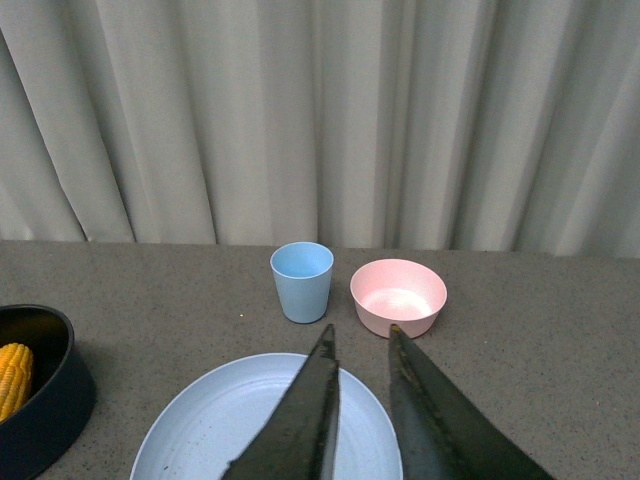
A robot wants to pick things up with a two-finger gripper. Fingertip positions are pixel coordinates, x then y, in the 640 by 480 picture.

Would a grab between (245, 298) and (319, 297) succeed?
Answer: No

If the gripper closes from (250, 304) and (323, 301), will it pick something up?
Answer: No

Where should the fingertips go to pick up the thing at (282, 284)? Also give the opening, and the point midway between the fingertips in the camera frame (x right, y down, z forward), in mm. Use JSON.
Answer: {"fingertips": [[268, 295], [340, 289]], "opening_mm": 86, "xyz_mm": [-19, 57, 480]}

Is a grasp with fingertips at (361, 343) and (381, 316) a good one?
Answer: Yes

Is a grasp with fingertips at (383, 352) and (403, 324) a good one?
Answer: No

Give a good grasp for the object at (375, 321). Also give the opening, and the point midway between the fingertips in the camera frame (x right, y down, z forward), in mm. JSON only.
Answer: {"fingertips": [[346, 314], [391, 339]], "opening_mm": 66, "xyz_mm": [58, 99, 485]}

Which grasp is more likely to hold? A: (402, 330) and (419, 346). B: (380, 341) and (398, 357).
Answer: A

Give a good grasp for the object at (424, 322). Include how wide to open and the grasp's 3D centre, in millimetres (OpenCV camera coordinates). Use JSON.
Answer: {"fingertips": [[402, 325], [428, 346]], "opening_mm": 42, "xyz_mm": [110, 107, 466]}

